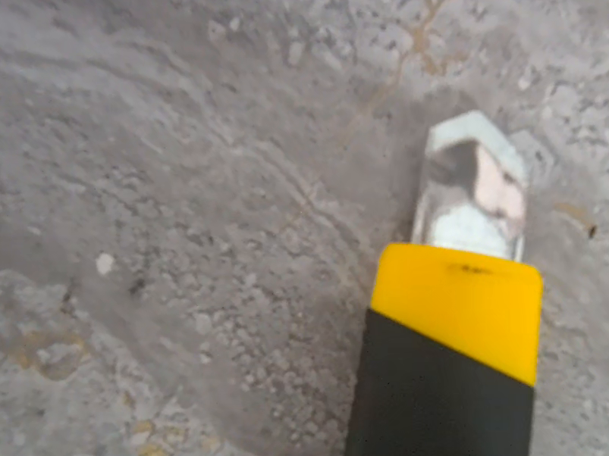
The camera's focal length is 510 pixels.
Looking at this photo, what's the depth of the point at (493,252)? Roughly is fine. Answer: 8 cm
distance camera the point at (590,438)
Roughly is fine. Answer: 9 cm
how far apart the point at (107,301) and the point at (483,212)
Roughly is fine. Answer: 7 cm
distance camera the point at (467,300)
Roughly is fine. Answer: 8 cm
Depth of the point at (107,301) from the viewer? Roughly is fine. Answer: 10 cm
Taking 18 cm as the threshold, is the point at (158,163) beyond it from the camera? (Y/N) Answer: N
